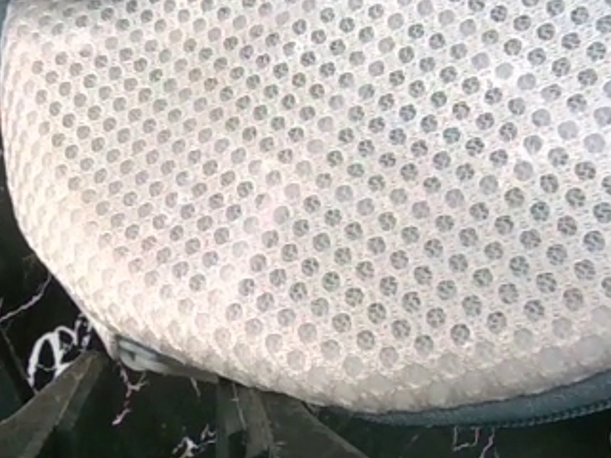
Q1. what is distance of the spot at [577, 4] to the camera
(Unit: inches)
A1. The spot at [577, 4] sits about 4.7 in away.

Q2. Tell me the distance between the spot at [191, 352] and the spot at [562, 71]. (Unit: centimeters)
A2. ~6.6 cm

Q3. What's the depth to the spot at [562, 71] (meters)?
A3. It's roughly 0.120 m from the lens.

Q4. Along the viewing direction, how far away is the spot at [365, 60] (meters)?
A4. Somewhere near 0.127 m.

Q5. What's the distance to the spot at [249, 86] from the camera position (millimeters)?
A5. About 135 mm from the camera.

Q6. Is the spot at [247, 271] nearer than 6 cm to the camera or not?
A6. No

